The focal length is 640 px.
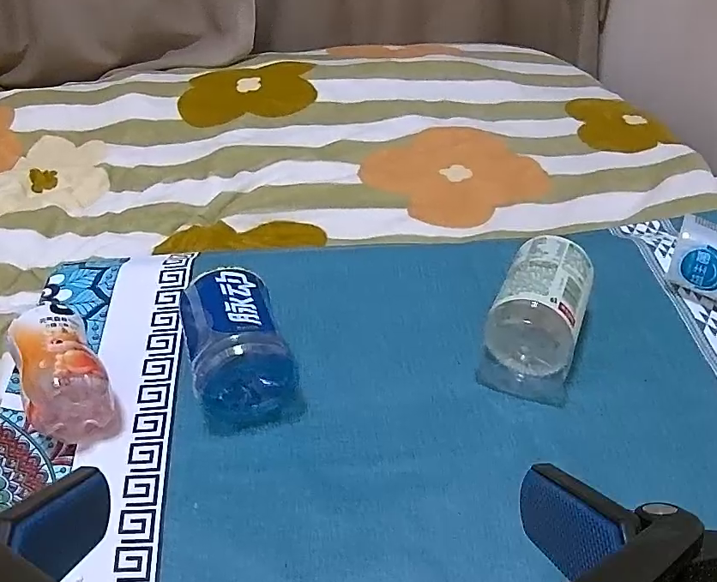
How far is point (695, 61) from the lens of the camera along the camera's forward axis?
1.086 m

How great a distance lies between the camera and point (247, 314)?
37.9 centimetres

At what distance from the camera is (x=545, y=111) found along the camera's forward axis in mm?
1111

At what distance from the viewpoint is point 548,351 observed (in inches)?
15.49

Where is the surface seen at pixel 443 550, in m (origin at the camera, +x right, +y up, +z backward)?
(0.047, -0.139, -0.323)

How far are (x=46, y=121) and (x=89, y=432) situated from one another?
3.124 feet

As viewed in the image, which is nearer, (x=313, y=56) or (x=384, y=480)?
(x=384, y=480)

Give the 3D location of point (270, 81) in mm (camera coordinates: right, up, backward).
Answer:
(-161, 396, -1156)

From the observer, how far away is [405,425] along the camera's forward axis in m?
0.389

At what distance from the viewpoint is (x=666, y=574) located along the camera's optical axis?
0.077m

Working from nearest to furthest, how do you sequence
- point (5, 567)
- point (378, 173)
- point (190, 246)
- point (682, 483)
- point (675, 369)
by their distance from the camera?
point (5, 567), point (682, 483), point (675, 369), point (190, 246), point (378, 173)

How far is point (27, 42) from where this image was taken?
1.337 m

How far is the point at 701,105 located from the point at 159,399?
1157 millimetres

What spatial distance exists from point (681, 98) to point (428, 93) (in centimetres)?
53.7

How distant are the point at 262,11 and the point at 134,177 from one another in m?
0.629

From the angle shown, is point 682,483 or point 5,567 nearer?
point 5,567

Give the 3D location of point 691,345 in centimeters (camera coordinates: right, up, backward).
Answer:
(25.4, -3.8, -43.8)

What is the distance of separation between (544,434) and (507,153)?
2.278ft

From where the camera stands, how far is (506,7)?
1450 millimetres

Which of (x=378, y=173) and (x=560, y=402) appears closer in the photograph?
(x=560, y=402)

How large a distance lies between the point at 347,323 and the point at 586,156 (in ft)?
2.262

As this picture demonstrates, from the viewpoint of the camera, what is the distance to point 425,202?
0.897 meters

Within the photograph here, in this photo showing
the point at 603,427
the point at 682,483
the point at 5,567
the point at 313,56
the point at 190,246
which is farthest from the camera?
the point at 313,56
